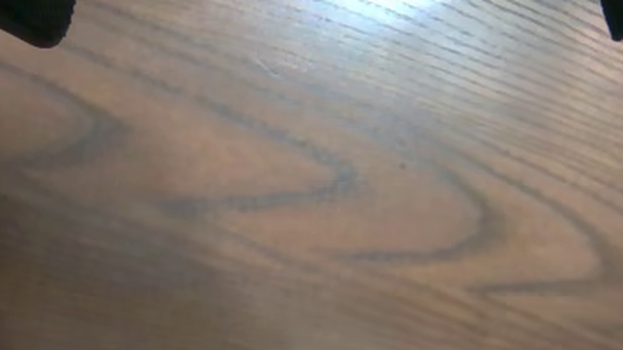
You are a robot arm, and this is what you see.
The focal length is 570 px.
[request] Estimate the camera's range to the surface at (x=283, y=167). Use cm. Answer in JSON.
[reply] {"answer_cm": 33.2}
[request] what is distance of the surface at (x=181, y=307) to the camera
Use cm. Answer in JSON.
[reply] {"answer_cm": 33.3}
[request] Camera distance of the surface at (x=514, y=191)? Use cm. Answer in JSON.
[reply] {"answer_cm": 35.1}
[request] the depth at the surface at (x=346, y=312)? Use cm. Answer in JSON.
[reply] {"answer_cm": 34.6}
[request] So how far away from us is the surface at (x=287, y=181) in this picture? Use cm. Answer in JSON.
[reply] {"answer_cm": 33.3}
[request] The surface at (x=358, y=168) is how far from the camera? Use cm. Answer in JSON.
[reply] {"answer_cm": 33.7}
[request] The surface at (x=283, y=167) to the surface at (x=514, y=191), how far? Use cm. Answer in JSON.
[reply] {"answer_cm": 14.7}
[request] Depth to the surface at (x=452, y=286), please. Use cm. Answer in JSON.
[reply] {"answer_cm": 35.2}
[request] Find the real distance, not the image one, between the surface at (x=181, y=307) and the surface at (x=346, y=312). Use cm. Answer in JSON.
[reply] {"answer_cm": 9.9}
